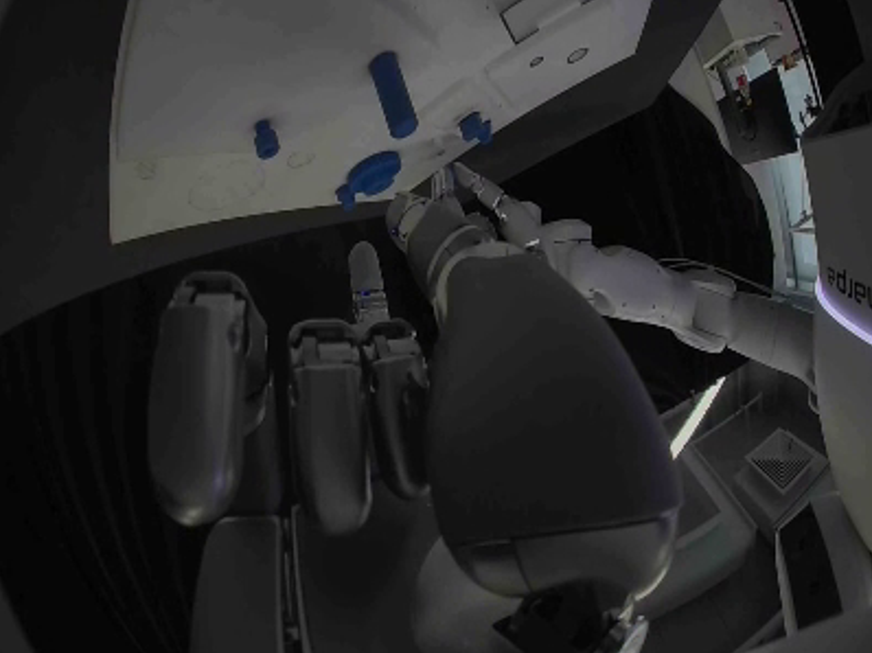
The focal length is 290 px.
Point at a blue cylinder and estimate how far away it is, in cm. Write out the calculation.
Location: (399, 115)
Edge pixels: (380, 56), (407, 135)
Size in the image = √((407 - 380)² + (135 - 56)²) = 83 px
True size ≈ 4.0 cm
Distance = focal length × true size / size in the image = 290 × 4.0 / 83 = 14.0 cm
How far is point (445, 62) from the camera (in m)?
0.185
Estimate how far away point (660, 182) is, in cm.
104.7
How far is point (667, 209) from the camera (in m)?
1.039
